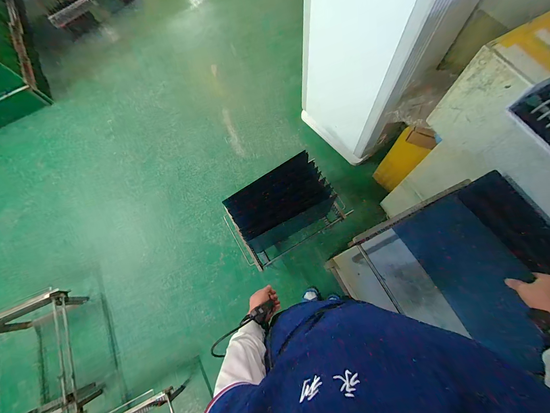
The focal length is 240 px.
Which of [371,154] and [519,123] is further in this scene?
[371,154]

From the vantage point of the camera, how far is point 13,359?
4.524 feet

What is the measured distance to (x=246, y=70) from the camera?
7.495ft

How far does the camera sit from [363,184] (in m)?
1.795

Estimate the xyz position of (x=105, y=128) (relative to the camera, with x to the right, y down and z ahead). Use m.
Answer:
(-1.485, -0.678, 2.096)

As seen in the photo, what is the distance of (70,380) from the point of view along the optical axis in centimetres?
123.3

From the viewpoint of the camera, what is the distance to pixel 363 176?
176.8 cm

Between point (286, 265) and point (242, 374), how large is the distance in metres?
1.139

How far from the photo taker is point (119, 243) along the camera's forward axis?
1683 millimetres

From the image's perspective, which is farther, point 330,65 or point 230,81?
point 230,81

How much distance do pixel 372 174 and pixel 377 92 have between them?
61.7cm

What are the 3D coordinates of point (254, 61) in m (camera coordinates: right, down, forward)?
(-0.202, -1.412, 2.329)

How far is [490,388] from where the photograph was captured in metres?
0.544

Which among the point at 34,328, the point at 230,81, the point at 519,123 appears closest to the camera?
the point at 519,123

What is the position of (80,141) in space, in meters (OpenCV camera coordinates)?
(-1.659, -0.553, 2.050)

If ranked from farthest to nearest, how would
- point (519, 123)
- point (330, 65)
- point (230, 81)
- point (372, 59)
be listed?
point (230, 81) > point (330, 65) > point (372, 59) > point (519, 123)

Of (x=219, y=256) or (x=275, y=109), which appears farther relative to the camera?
(x=275, y=109)

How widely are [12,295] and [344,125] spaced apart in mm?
2457

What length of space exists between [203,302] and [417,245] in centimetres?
123.0

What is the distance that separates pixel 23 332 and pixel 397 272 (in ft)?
6.986

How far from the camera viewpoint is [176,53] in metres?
2.382

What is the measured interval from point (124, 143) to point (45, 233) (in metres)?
0.860

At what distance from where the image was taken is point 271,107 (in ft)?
6.835
